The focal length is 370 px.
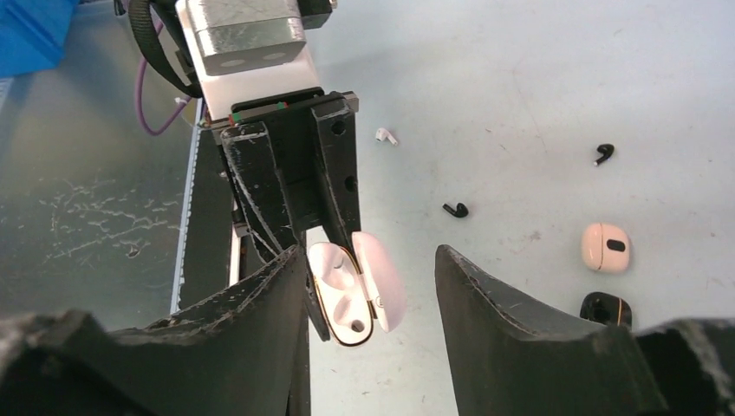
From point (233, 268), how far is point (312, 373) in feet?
0.506

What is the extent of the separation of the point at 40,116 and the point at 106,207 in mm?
238

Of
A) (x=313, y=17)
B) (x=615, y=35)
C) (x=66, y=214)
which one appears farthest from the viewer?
(x=615, y=35)

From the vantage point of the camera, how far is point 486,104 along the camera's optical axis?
1.670 ft

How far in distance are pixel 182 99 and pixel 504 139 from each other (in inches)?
18.62

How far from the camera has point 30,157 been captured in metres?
0.552

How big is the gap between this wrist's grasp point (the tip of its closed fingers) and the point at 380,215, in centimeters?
30.7

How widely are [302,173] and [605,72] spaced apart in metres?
0.495

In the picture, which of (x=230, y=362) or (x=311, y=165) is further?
(x=311, y=165)

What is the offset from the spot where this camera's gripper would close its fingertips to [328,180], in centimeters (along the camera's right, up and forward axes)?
(-2.2, 3.3, 5.3)

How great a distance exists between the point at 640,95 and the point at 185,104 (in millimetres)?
636

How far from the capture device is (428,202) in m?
0.457

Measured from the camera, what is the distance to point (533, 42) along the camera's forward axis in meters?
0.547

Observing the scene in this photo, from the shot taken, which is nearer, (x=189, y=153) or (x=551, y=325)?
(x=551, y=325)

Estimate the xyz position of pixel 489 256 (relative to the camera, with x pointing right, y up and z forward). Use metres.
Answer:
(0.134, -0.054, 0.422)

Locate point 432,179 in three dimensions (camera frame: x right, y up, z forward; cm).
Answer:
(7.8, 3.6, 46.9)

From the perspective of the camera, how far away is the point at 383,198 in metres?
0.465

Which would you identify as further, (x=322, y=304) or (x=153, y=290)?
(x=153, y=290)

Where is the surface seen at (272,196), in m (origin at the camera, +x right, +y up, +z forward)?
(-0.050, 0.006, 0.192)

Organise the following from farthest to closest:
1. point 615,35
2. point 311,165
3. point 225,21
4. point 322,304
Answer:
point 615,35 → point 311,165 → point 322,304 → point 225,21

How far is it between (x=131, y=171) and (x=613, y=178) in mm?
633

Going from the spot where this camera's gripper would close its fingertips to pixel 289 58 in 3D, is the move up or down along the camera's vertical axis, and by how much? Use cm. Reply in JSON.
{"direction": "up", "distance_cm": 8.8}

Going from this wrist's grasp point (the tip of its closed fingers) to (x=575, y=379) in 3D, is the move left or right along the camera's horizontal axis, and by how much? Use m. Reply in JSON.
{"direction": "right", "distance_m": 0.029}

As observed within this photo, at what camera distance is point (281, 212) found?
0.196m

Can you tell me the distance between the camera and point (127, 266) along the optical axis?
45.9 centimetres

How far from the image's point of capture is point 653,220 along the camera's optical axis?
418mm

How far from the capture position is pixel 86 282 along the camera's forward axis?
455 millimetres
